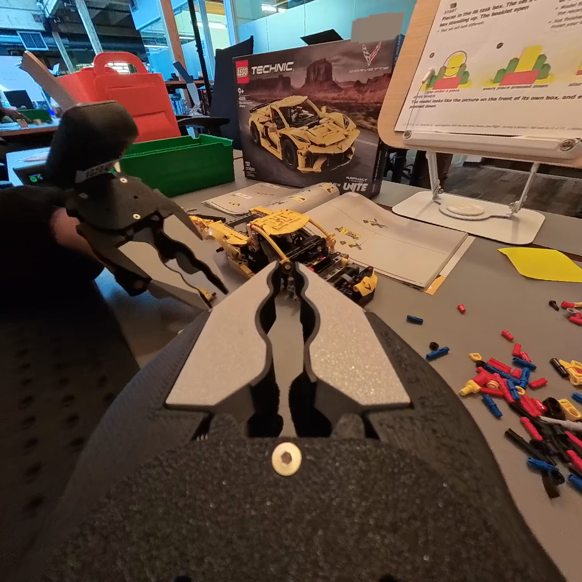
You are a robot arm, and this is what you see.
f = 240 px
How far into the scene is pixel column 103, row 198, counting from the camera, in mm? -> Maybe 228 mm.
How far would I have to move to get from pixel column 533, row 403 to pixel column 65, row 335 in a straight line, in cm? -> The distance is about 41.7 cm.
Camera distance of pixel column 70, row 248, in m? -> It's about 0.260 m away.
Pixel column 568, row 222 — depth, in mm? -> Maybe 421 mm.
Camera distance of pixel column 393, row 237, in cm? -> Estimated at 40.8 cm.
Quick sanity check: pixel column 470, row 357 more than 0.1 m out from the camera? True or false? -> True
